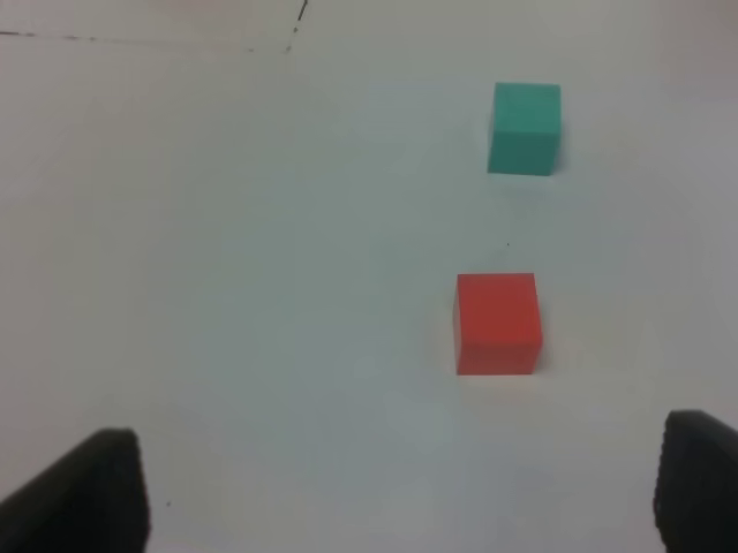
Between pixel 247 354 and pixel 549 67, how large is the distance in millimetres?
316

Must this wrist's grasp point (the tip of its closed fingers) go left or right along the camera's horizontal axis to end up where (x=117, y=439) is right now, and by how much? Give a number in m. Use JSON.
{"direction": "left", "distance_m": 0.042}

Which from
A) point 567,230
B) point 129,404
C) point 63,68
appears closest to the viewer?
point 129,404

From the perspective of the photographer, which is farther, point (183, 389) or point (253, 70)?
point (253, 70)

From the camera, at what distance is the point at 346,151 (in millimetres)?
479

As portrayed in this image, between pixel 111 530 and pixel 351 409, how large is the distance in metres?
0.27

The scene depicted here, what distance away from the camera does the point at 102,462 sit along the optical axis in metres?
0.10

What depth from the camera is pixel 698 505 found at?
0.11 meters

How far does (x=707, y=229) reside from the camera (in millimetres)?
442

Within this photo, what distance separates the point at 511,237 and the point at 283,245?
142 millimetres

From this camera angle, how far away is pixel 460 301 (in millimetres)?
364

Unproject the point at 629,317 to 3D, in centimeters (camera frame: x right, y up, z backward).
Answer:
(14.8, -2.3, -40.5)

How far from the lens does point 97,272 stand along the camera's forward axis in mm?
420

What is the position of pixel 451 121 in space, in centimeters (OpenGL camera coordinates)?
(5.6, 11.0, -49.5)

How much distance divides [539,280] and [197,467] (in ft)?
0.72

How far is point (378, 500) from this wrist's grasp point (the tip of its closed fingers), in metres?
0.24

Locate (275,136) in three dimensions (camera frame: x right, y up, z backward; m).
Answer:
(-0.067, 0.097, -0.486)

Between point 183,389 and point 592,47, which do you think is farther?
point 592,47

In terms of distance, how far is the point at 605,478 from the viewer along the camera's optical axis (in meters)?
0.35

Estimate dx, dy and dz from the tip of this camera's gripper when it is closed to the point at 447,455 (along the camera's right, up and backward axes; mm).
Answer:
(36, -61, -238)

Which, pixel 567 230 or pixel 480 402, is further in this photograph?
pixel 567 230

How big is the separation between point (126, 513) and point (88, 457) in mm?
13

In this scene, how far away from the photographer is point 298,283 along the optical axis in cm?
41.7

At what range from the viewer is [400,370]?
1.263ft

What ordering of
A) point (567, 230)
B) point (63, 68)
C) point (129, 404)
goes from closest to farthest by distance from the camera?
point (129, 404), point (567, 230), point (63, 68)

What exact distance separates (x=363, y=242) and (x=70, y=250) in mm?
178

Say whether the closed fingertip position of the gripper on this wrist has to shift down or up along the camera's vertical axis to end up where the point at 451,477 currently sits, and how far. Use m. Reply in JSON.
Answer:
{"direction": "down", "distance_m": 0.070}
